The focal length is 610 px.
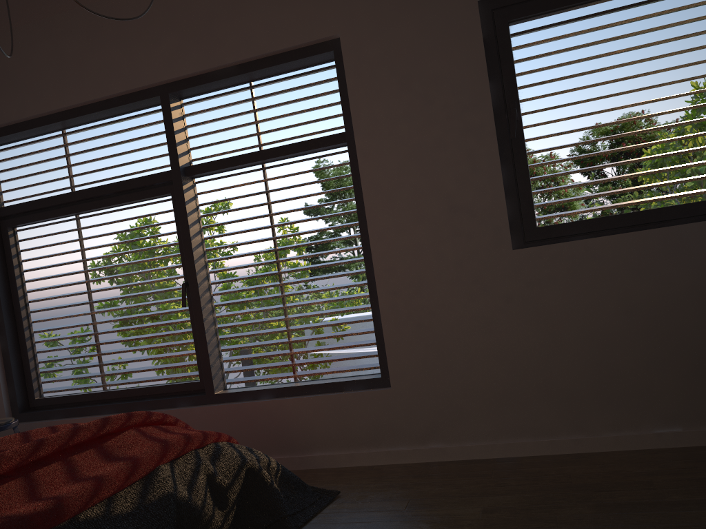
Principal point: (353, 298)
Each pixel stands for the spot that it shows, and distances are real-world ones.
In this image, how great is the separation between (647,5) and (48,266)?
12.6ft

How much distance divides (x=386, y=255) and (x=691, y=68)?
67.5 inches

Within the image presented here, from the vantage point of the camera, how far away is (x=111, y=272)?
3.97m

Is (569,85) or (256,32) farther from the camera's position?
(256,32)

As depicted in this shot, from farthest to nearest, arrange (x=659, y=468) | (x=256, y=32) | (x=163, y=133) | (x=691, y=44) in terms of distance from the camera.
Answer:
(x=163, y=133) > (x=256, y=32) > (x=691, y=44) > (x=659, y=468)

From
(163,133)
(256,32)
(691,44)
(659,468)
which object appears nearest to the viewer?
(659,468)

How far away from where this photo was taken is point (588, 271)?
3.02 meters

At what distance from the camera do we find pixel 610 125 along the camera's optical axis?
3.02m

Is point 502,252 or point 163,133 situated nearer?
point 502,252

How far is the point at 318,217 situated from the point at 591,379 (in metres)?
1.73

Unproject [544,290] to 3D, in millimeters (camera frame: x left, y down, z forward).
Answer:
(-966, -39, 3081)

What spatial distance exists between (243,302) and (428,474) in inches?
59.3

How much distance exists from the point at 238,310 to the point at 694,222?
8.21 feet

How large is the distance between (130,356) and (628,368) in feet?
9.72

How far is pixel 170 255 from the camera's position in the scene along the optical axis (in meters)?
3.84

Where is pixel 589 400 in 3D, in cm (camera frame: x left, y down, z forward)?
(-119, 51, 306)

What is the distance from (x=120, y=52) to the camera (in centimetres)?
365

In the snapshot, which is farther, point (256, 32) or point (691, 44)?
point (256, 32)

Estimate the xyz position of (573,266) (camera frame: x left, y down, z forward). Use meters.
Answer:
(-1.10, -0.16, 3.04)

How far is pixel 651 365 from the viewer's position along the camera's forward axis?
2969 mm

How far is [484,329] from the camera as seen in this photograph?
125 inches

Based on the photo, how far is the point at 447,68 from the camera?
3139 millimetres

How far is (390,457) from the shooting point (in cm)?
334
